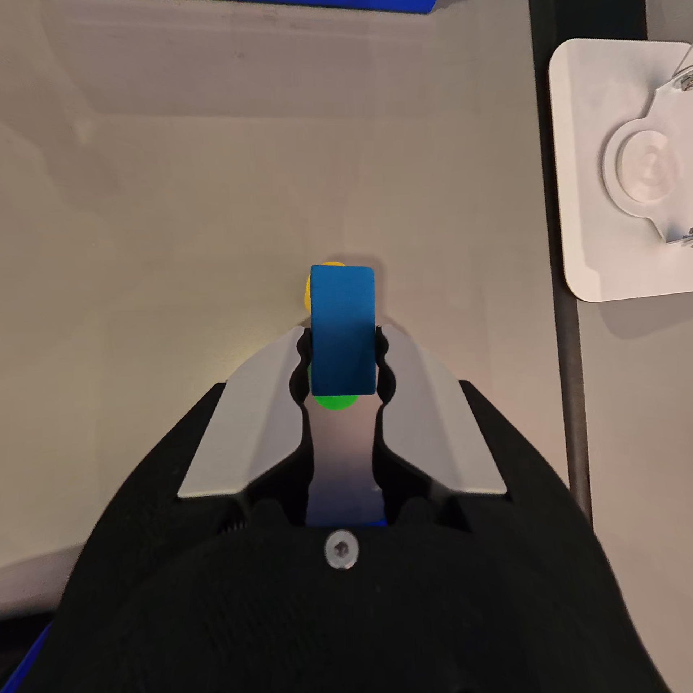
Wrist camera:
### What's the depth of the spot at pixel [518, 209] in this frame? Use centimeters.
I'd estimate 25.1 cm.

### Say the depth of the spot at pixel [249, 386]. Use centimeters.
The camera is 9.3 cm from the spot at pixel [249, 386].

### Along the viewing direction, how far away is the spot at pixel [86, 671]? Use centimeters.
3.8 cm.

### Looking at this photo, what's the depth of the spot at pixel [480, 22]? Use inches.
About 9.5 in.

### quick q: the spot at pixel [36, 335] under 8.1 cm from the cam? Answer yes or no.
No

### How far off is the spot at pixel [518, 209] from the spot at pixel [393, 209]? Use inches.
It comes to 4.4 in.

